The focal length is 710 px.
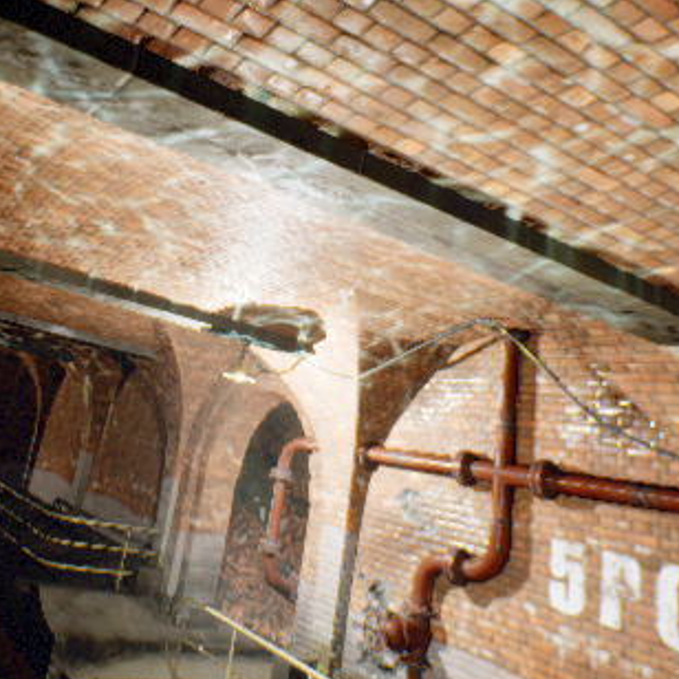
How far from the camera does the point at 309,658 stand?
9646 mm

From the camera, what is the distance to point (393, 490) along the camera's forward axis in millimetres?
9520

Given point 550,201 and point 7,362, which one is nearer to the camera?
point 550,201

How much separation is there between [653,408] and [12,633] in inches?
432

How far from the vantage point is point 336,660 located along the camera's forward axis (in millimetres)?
9599

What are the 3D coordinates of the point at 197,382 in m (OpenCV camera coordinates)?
(-2.71, 0.74, 13.34)

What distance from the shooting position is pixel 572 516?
25.1 ft

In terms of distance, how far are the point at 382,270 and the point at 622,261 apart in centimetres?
250

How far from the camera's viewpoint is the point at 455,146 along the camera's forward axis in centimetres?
349

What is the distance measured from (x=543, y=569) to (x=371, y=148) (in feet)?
18.3

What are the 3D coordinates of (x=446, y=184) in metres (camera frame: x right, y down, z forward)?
(0.56, -0.85, 3.81)

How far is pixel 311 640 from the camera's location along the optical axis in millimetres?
9825

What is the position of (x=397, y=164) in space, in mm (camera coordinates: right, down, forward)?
(292, -916, 3620)

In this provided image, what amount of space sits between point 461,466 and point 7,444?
16.8m

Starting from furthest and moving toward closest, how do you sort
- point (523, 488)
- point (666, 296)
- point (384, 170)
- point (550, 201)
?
1. point (523, 488)
2. point (666, 296)
3. point (550, 201)
4. point (384, 170)

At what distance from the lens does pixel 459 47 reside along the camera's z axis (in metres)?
2.83

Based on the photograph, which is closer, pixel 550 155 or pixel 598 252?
pixel 550 155

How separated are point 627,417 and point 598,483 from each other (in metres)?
0.68

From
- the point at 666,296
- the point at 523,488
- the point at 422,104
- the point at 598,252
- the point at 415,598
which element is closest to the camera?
the point at 422,104

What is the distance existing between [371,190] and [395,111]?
0.53 m

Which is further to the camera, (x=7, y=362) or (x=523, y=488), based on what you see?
(x=7, y=362)

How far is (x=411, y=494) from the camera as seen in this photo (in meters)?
9.28

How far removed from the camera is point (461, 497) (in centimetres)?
869
